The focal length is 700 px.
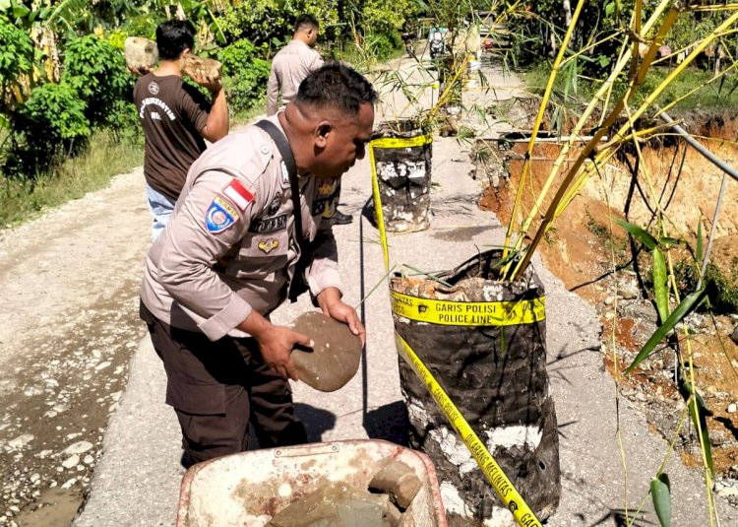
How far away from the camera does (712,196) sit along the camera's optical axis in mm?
11320

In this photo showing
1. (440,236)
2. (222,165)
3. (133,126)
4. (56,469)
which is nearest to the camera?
(222,165)

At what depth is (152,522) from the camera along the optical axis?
335cm

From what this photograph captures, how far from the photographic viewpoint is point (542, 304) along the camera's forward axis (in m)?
2.85

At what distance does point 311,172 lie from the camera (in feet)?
8.17

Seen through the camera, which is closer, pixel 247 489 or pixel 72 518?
pixel 247 489

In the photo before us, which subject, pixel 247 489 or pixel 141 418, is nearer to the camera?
pixel 247 489

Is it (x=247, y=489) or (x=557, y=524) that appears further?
(x=557, y=524)

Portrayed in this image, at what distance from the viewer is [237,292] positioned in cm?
262

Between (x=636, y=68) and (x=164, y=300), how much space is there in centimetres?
184

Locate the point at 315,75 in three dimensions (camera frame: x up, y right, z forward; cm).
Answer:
(66, -19, 246)

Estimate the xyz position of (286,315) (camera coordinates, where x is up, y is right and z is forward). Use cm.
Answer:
(-41, -65, 552)

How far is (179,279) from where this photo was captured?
223 centimetres

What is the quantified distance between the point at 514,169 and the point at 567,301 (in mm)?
4686

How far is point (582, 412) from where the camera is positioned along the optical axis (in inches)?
163

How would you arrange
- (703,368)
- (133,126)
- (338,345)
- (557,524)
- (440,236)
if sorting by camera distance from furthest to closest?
(133,126)
(440,236)
(703,368)
(557,524)
(338,345)

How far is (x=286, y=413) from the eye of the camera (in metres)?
3.24

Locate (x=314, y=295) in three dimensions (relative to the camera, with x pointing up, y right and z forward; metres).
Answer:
(-0.14, -0.23, 2.99)

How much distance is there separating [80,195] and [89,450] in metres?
6.26

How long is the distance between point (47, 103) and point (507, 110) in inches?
290

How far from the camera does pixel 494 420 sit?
2924 millimetres

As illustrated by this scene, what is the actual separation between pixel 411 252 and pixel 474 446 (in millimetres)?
4484

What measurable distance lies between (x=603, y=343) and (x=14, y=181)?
7.84 meters
